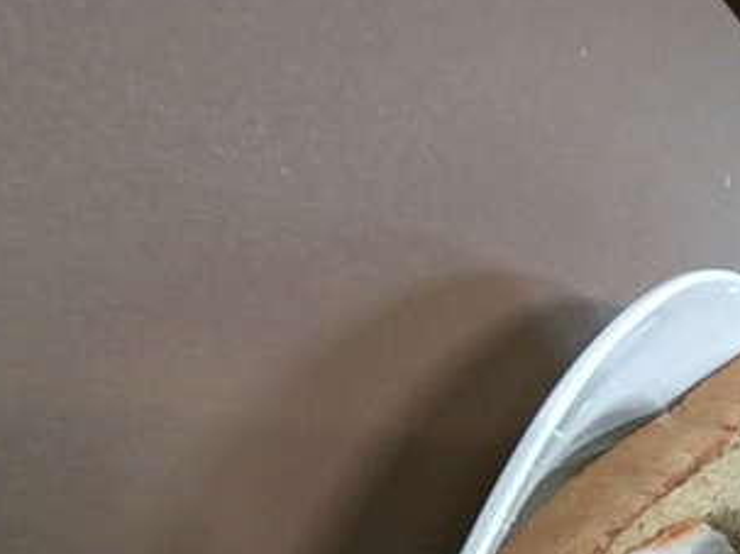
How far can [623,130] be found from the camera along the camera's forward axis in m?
0.231

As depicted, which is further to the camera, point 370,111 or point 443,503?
point 443,503

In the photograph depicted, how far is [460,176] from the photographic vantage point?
7.05 inches

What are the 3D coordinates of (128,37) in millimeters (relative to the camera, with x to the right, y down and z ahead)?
(-29, -29, 122)

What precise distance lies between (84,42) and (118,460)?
0.052 meters

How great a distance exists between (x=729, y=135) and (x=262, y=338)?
0.198 meters

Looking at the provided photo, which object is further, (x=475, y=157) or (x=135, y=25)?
(x=475, y=157)

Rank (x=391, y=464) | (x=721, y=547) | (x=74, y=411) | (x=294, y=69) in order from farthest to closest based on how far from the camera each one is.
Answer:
(x=721, y=547) → (x=391, y=464) → (x=294, y=69) → (x=74, y=411)

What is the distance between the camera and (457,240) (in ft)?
0.590

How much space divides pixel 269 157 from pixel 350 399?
1.69 inches

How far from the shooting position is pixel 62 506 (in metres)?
0.119

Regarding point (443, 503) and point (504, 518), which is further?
point (443, 503)

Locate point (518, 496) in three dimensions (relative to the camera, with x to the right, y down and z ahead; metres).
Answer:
(0.023, 0.034, 0.142)

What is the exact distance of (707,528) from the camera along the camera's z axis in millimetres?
183

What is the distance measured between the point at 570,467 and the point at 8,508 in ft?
0.385

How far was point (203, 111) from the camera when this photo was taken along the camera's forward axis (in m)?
0.132

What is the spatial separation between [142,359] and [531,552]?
0.230ft

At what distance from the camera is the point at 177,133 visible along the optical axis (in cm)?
12.9

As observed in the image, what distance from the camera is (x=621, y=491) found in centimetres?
16.1

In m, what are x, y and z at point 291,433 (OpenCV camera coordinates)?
(-0.012, 0.025, 0.149)

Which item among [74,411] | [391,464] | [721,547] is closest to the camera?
[74,411]

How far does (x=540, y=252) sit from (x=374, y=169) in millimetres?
58

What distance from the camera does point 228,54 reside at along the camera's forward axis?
0.442 feet
